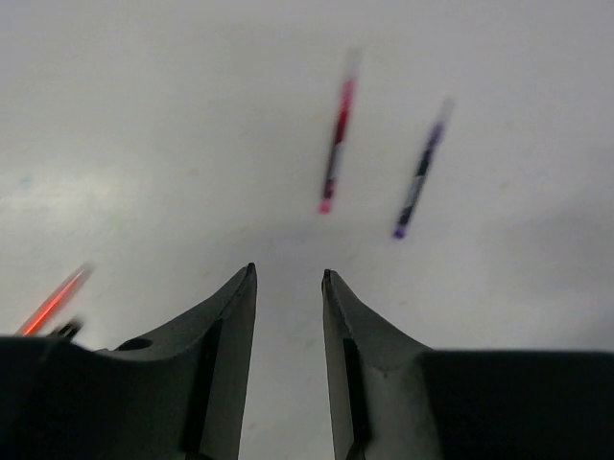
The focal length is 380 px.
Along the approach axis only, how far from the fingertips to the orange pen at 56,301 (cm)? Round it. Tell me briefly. Roughly 4 cm.
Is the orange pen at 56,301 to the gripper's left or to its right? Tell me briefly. I'm going with left.
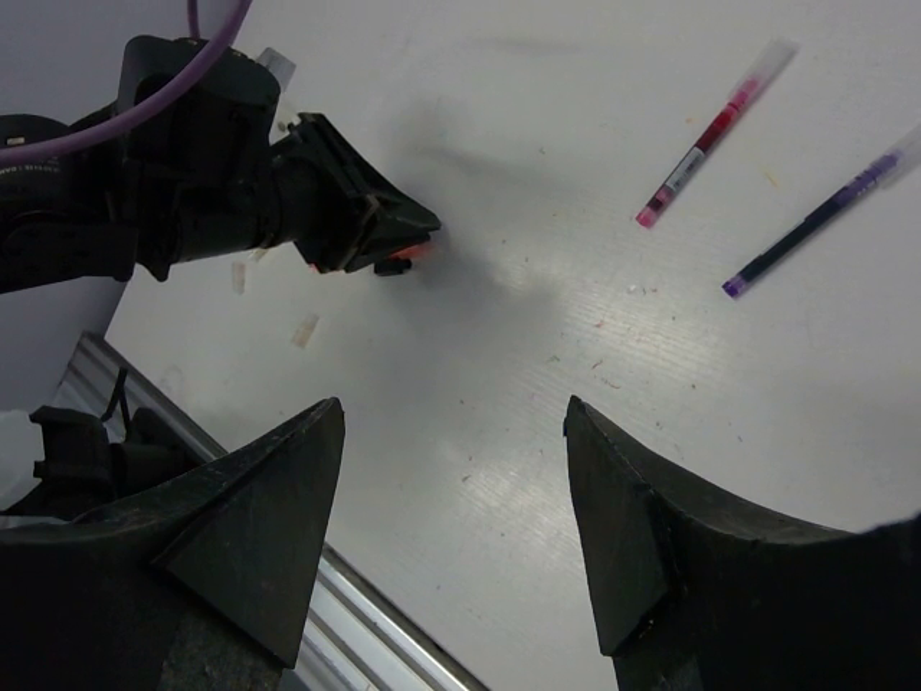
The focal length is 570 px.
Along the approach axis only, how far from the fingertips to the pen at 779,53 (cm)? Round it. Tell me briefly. Roughly 29 cm.
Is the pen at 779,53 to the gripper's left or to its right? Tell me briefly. I'm going with right.
